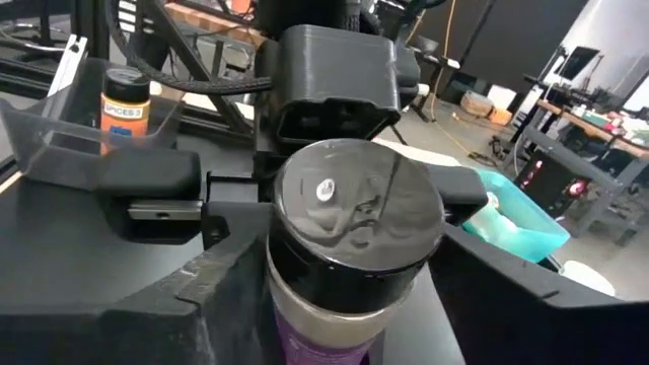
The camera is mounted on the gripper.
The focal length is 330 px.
Along the viewing direction, how far away is point (278, 151)? Measure in m. -> 0.16
Tell me if point (161, 136) is nearer to the camera than 0.9 metres. -> yes
Is the distance from the camera to point (214, 241) greater than the distance to point (620, 158)? -> no
Let me know the depth of point (594, 204). Measure in m. -> 2.67
Estimate the distance from the camera to point (624, 223). Measure in m. -> 2.88
How far from point (161, 136) is point (624, 223)? Measure in m. -> 3.82
what's the real distance point (620, 158) to point (619, 249)
Measure in m. -> 0.78
